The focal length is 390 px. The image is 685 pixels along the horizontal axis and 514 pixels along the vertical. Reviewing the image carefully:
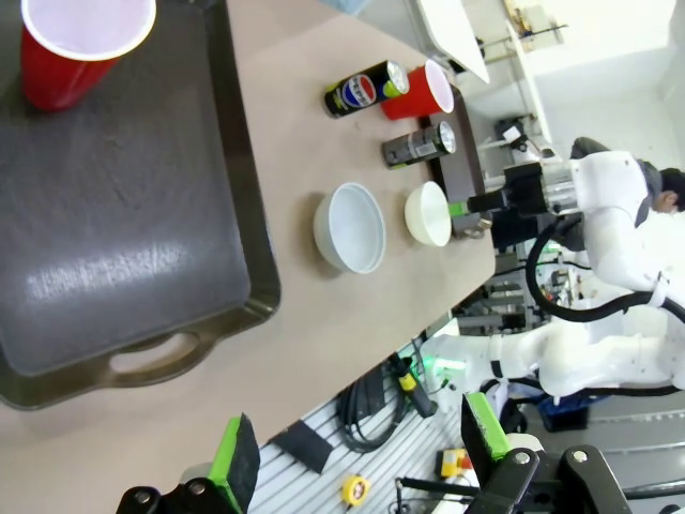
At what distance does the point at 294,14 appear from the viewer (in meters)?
0.50

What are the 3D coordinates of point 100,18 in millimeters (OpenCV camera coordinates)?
(-176, -185, 211)

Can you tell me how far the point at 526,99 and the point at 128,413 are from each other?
4.36 metres

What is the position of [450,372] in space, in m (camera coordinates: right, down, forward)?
(0.290, 0.267, 0.919)

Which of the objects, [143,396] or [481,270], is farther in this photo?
[481,270]

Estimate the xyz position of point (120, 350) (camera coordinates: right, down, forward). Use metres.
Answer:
(-0.181, 0.072, 0.290)

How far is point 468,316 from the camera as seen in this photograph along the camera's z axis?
2.29 m

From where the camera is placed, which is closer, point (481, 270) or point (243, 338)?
point (243, 338)

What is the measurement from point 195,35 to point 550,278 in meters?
2.39

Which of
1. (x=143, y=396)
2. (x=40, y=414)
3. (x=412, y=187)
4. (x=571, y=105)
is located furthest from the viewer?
(x=571, y=105)

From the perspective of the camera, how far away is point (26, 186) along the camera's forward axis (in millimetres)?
230

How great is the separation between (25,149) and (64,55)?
112 mm

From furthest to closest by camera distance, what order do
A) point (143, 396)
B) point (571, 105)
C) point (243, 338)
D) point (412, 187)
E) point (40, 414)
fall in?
1. point (571, 105)
2. point (412, 187)
3. point (243, 338)
4. point (143, 396)
5. point (40, 414)

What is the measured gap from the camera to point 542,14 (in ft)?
9.27

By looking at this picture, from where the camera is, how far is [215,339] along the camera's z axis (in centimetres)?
33.9

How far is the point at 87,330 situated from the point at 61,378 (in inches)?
1.80

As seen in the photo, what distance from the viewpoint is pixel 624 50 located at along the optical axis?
245.0 centimetres

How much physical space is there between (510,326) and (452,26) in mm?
1704

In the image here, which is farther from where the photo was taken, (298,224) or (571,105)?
(571,105)

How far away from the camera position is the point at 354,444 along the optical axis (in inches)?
27.63

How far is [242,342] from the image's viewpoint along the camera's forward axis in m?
0.40

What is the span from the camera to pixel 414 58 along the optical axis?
0.79m

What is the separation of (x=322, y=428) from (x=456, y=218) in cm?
49.3
